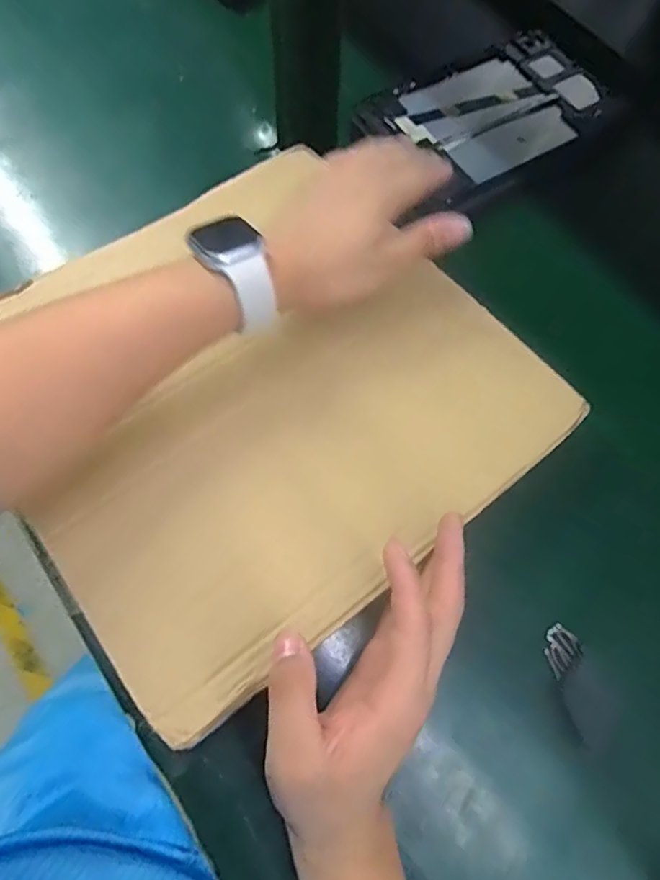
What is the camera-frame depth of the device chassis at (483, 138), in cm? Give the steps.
Edge pixels: (353, 139), (562, 50)
True size parallel to the image plane ≈ 22.1 cm
Apparent size = √((562 - 353)² + (139 - 50)²) = 227 px
Focal length ≈ 550 px
Depth = focal length · true size / apparent size = 550 · 22.1 / 227 = 53.5 cm
